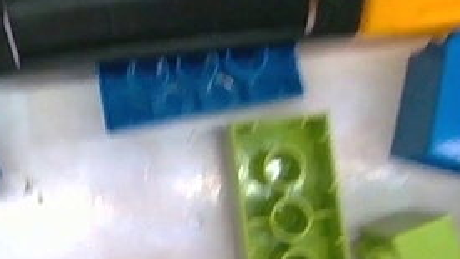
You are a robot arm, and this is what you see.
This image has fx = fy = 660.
- Should I advise someone starting from the blue brick at 164,87 to search to the left in the image for the lime green brick at 414,254?
- No
- Numbering them 1 and 2 from the left in this photo, which gets number 1, the blue brick at 164,87 or the lime green brick at 414,254?
- The blue brick
